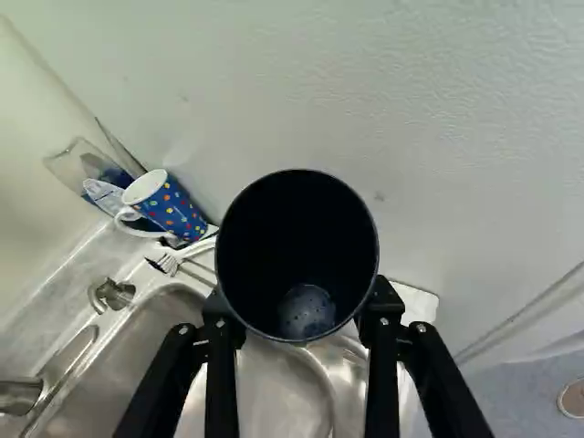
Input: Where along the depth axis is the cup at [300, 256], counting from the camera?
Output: about 17.9cm
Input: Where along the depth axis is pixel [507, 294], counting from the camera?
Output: about 22.1cm
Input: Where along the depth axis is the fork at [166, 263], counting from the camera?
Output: about 40.8cm
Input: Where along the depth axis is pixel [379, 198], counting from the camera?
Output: about 20.5cm
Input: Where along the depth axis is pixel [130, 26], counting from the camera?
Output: about 18.8cm
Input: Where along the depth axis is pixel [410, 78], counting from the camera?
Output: about 12.3cm
